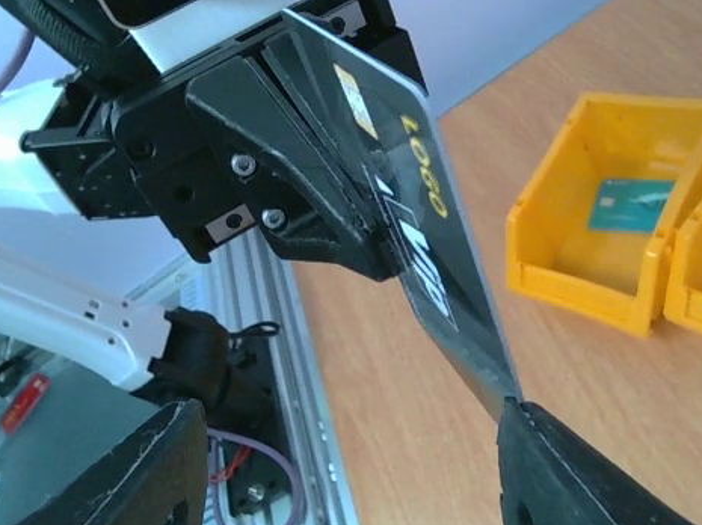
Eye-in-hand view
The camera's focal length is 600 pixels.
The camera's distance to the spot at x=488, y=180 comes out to 0.620m.
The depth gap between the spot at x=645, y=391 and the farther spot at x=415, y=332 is 0.139m.
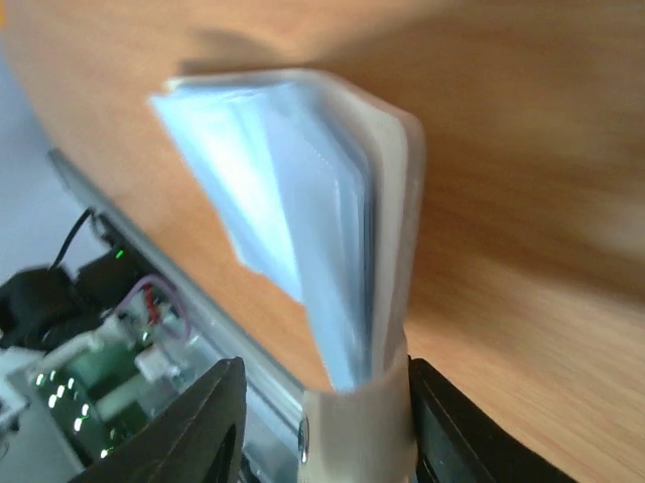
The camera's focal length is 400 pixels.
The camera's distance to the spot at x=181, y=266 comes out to 0.368m.
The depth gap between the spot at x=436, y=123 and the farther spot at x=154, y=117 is 0.129m.
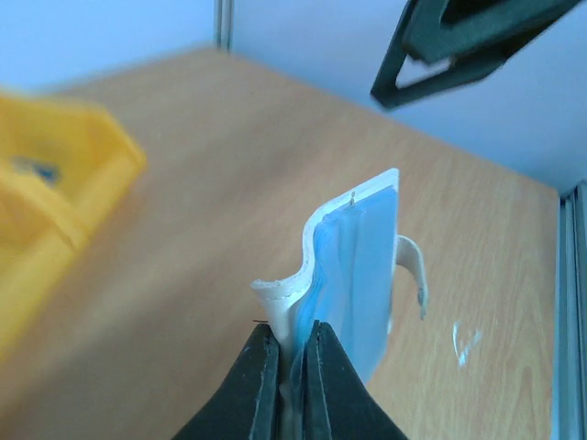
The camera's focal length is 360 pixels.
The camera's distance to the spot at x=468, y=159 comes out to 0.571m.
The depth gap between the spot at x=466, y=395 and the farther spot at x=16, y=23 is 0.168m.
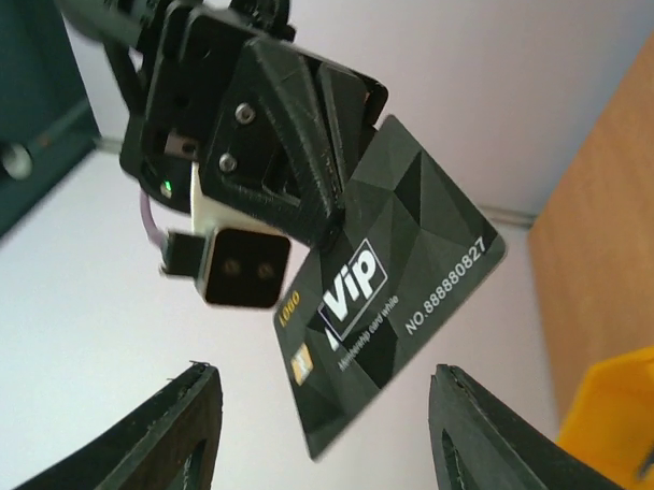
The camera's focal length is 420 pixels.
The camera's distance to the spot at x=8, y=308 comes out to 0.667m.
